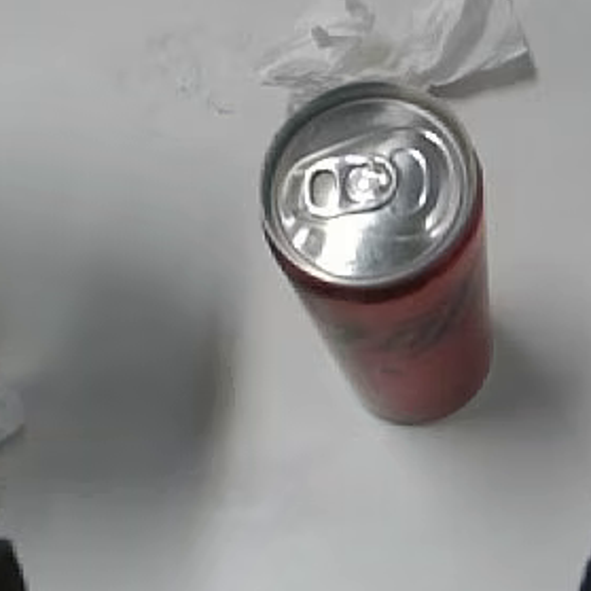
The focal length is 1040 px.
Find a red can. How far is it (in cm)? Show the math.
Pixel: (369, 185)
Endpoints: (278, 259), (483, 247)
Size in pixels = sqrt((483 - 278)**2 + (259 - 247)**2) = 205 px
Actual size ~ 5.0 cm
Depth = focal length * actual size / size in pixels = 1040 * 5.0 / 205 = 25.4 cm
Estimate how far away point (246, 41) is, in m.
0.437
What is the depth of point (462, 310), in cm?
28.0
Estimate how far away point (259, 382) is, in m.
0.397
